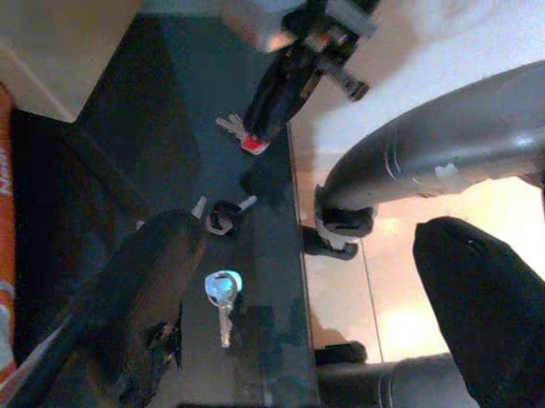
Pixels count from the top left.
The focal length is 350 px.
I want to know how far the silver key at column 223, row 298 is from the camera. Use centimetres. Answer in a sentence.
=> The distance between the camera and the silver key at column 223, row 298 comes out to 26.0 centimeters.
How far into the scene is the point at column 266, row 135, counting from the camera (centimetres)? Answer in a sentence.
=> The scene depth at the point at column 266, row 135 is 27.7 centimeters.
